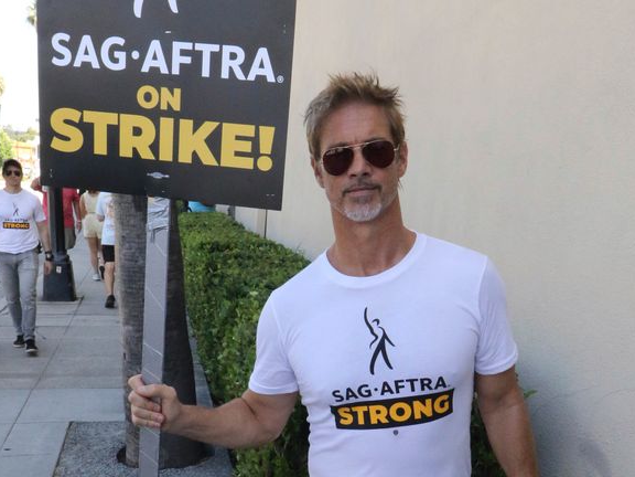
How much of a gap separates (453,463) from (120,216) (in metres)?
3.46

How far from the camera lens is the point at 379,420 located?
1.77 meters

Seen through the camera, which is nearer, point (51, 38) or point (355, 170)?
point (355, 170)

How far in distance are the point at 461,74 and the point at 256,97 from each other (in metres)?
1.35

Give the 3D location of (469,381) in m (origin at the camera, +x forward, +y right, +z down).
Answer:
(1.81, 0.41, 0.39)

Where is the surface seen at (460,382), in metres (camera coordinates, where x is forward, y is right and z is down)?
(1.78, 0.38, 0.38)

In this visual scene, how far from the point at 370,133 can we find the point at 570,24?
1.39 m

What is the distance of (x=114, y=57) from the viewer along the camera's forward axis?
3192 millimetres

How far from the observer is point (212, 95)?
3.19 m

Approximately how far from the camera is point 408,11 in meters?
4.96

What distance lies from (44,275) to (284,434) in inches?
312

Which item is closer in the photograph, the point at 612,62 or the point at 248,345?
the point at 612,62

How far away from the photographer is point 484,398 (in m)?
1.91

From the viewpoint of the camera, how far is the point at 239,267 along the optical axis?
18.2ft

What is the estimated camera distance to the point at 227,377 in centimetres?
414

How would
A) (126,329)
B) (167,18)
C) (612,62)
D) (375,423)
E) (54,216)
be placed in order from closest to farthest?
(375,423) < (612,62) < (167,18) < (126,329) < (54,216)

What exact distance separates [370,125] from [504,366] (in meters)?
0.76

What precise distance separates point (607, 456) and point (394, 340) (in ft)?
3.87

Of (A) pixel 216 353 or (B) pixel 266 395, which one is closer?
(B) pixel 266 395

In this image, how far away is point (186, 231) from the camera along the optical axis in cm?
989

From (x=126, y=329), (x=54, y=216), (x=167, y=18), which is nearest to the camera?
(x=167, y=18)

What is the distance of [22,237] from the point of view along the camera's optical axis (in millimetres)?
7364

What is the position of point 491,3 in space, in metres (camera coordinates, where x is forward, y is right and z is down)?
(3.50, 0.91, -1.23)
